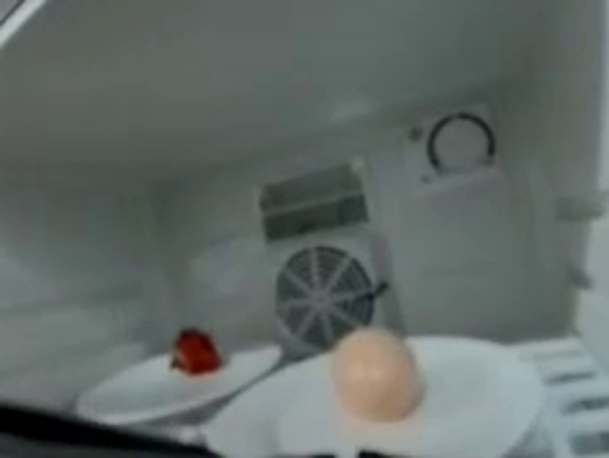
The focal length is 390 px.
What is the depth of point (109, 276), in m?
0.306
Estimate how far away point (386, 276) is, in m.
0.283
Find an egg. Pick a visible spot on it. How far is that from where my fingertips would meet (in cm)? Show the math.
Where the fingertips would meet: at (317, 451), depth ~ 10.7 cm
Egg: at (379, 379), depth ~ 16.7 cm
Forward = object depth - fingertip depth = 16.7 - 10.7 = 6.0 cm
Right of the fingertips ~ 2.4 cm
Down from the fingertips ~ -0.4 cm
Straight-line distance = sqrt(forward**2 + right**2 + down**2) = sqrt(6.0**2 + 2.4**2 + (-0.4)**2) = 6.5 cm
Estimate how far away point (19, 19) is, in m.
0.102
